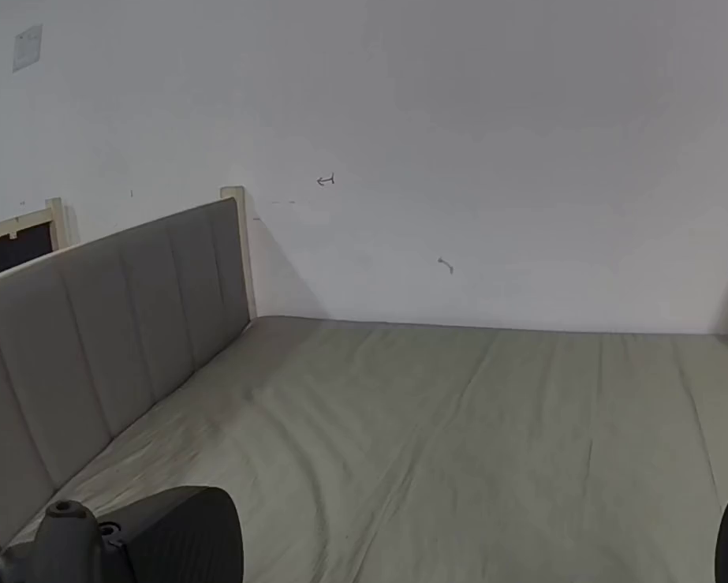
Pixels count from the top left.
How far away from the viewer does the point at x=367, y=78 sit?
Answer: approx. 109.9 cm
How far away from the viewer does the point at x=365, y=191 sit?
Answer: approx. 119.9 cm
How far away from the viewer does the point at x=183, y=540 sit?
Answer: approx. 7.7 cm
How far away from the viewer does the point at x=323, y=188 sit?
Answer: approx. 123.0 cm
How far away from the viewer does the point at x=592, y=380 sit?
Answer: approx. 87.9 cm
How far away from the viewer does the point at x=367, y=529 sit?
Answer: approx. 57.4 cm
